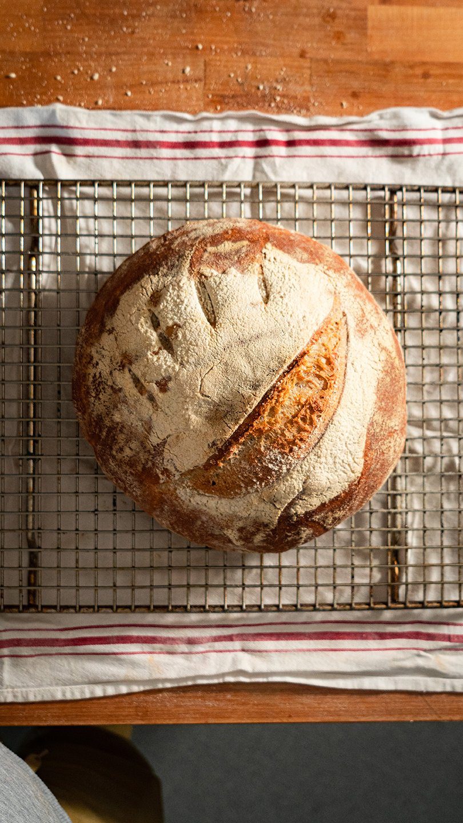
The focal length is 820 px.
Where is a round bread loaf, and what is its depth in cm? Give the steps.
Pixel: (242, 385)
Endpoints: (118, 269), (365, 501)
Size in pixels = sqrt((365 - 118)**2 + (501 - 269)**2) = 339 px
True size ~ 23.0 cm
Depth = focal length * true size / size in pixels = 820 * 23.0 / 339 = 55.6 cm
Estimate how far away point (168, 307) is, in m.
0.55
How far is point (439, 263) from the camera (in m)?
0.70
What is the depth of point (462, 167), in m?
0.70
